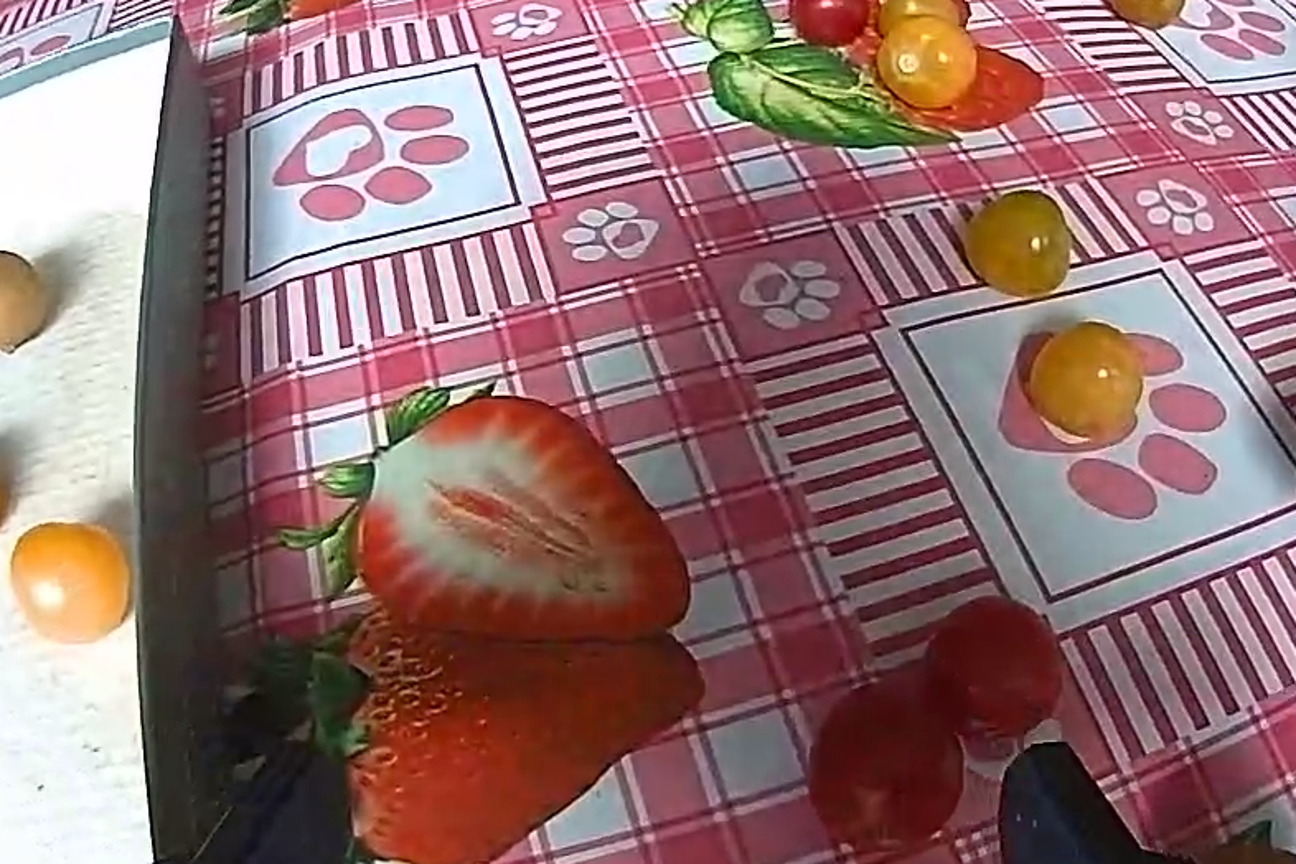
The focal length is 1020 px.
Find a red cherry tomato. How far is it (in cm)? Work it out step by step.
Location: (886, 765)
Endpoints: (808, 782), (960, 752)
Size in pixels = sqrt((960 - 808)^2 + (782 - 752)^2) = 155 px
Physical size: about 2.1 cm
Distance = focal length * physical size / size in pixels = 1020 * 2.1 / 155 = 13.8 cm
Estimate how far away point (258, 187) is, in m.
0.227
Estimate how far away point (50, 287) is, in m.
0.210
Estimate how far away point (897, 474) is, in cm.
17.6
